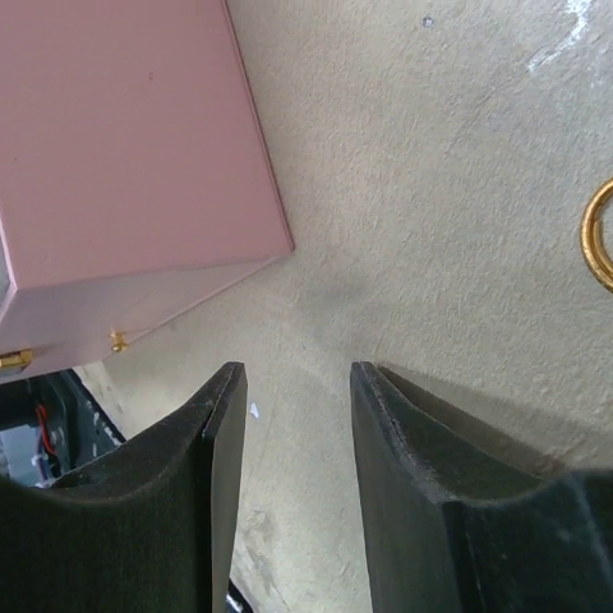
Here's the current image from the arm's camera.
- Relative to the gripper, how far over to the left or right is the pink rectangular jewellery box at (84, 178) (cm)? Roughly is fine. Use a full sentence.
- The side offset from the fingertips to the pink rectangular jewellery box at (84, 178) works out to 5 cm to the left.
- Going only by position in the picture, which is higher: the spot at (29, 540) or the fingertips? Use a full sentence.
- The fingertips are higher in the picture.
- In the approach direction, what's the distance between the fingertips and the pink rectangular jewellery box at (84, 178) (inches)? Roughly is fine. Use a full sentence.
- Along the tool axis, the pink rectangular jewellery box at (84, 178) sits beyond the tool tip by 1 in.
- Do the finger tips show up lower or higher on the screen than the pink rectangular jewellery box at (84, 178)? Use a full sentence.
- In the image, the finger tips appear lower than the pink rectangular jewellery box at (84, 178).
